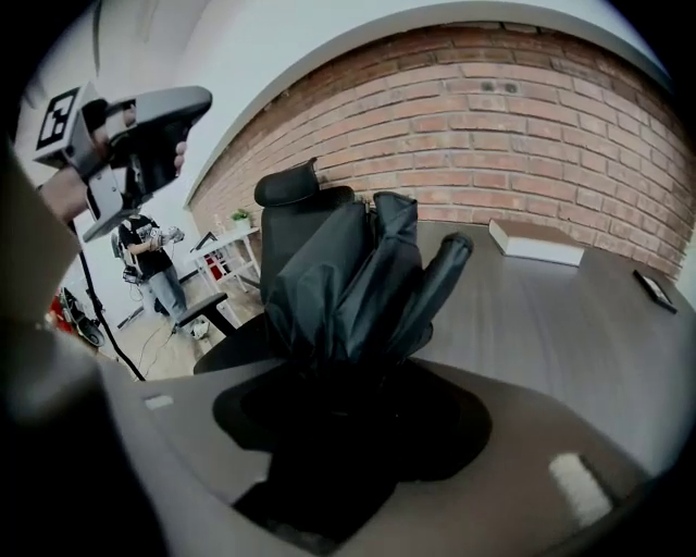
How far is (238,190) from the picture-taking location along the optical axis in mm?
1063

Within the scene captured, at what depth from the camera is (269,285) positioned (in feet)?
2.38

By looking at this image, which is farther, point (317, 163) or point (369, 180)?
point (317, 163)

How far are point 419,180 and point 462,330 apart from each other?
0.49 meters

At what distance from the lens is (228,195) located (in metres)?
1.18

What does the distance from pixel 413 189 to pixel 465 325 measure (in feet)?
1.59

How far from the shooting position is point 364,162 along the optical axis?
52.6 centimetres

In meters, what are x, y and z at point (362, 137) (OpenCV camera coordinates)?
(0.048, -0.489, 0.477)

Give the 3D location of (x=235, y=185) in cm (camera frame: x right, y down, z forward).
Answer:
(-90.4, -72.1, 105.3)

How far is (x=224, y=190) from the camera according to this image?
3.922ft

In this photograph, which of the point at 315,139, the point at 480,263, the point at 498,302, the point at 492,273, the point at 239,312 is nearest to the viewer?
the point at 498,302

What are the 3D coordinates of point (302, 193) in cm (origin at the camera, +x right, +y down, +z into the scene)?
(-16.8, -30.2, 54.8)

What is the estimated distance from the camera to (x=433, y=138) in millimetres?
372

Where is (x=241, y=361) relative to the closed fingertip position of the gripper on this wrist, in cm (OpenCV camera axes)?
(-35.0, 23.3, 34.7)

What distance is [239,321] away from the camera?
4.279 ft

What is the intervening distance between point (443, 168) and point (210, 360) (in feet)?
3.36

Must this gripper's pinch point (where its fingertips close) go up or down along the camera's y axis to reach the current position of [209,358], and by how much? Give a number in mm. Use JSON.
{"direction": "down", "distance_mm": 257}

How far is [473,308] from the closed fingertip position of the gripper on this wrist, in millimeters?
184

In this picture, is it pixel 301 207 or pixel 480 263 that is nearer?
pixel 480 263

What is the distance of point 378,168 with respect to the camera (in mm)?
512

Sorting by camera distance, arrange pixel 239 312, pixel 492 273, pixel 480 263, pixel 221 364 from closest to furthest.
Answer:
pixel 492 273
pixel 480 263
pixel 221 364
pixel 239 312

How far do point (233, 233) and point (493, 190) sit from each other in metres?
1.52

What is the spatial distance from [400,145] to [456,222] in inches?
12.17

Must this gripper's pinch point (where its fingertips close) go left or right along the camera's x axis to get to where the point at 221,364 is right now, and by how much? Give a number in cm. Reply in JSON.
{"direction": "left", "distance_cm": 43.4}

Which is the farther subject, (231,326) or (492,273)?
(231,326)

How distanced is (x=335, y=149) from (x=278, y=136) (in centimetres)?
36.7

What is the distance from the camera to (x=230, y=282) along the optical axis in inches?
83.10
